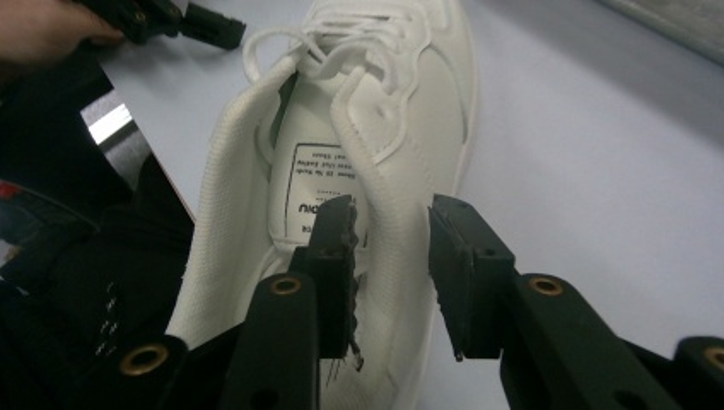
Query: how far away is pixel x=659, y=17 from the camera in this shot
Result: About 22.0 centimetres from the camera.
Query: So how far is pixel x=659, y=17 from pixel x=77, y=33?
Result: Somewhere around 37.5 centimetres.
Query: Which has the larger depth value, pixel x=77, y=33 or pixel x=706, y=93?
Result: Pixel x=77, y=33 is deeper.
